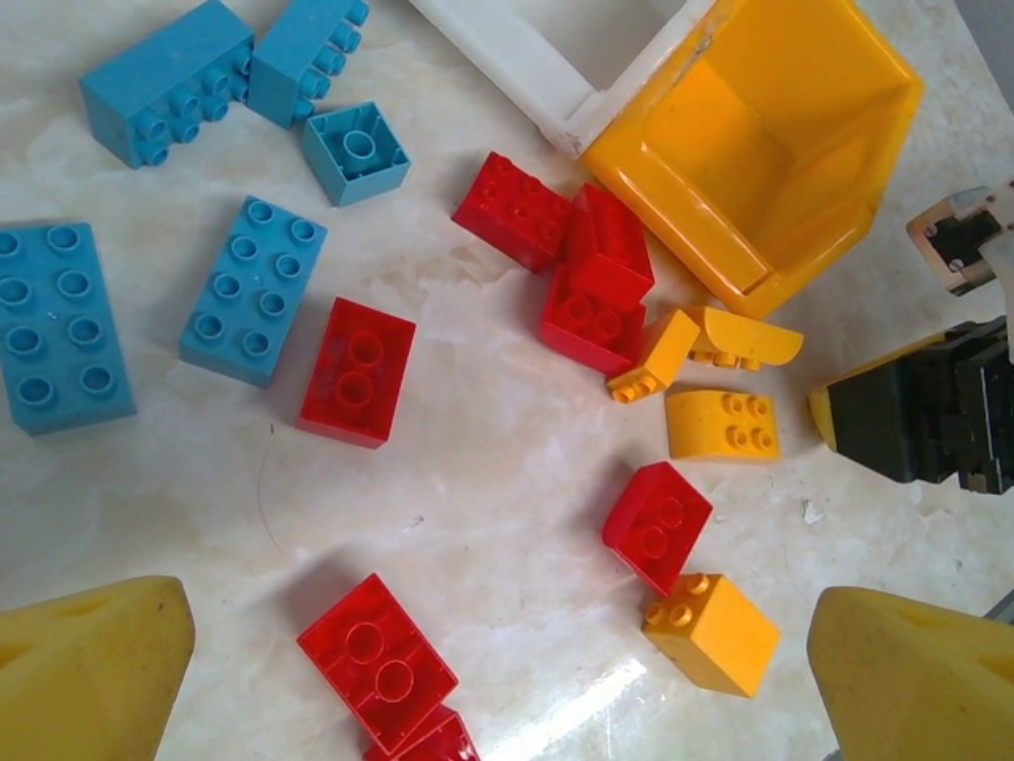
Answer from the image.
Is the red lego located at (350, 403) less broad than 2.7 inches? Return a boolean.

true

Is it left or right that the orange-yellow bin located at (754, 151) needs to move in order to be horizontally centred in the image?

left

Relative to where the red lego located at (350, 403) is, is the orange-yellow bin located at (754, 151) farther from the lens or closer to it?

farther

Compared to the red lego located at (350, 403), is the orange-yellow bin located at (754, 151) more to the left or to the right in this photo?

right

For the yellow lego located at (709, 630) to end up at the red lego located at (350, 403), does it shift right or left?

left

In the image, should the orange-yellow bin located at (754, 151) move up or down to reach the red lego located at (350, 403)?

down

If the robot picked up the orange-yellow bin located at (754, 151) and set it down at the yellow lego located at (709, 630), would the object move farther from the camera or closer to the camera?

closer

